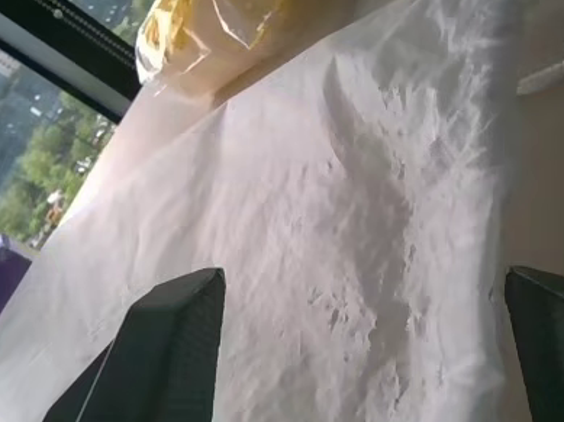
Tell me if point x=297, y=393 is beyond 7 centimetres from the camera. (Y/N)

Y

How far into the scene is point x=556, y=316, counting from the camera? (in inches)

3.0 inches

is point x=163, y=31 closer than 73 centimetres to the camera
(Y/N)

Y

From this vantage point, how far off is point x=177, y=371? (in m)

0.070 metres

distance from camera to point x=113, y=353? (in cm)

7.1 centimetres

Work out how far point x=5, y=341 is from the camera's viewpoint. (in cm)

35.2 centimetres

